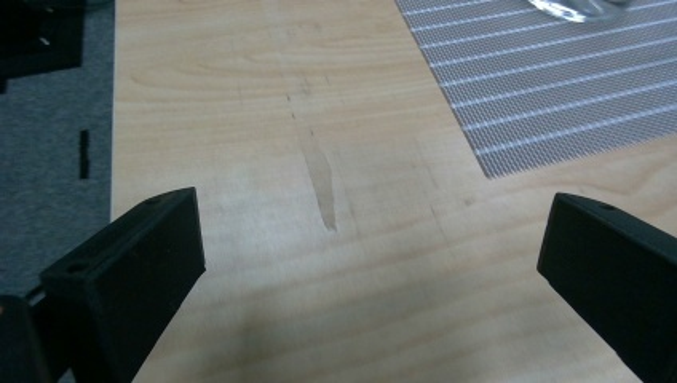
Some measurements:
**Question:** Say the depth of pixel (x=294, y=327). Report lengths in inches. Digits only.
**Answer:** 4.6

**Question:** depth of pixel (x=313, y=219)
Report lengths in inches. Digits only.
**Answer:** 5.3

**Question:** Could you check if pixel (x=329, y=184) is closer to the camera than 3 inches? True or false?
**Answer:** False

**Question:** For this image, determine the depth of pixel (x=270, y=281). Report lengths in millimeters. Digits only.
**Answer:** 123

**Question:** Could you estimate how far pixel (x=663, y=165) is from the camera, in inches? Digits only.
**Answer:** 5.7

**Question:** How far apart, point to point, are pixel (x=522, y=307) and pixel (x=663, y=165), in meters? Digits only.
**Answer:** 0.093

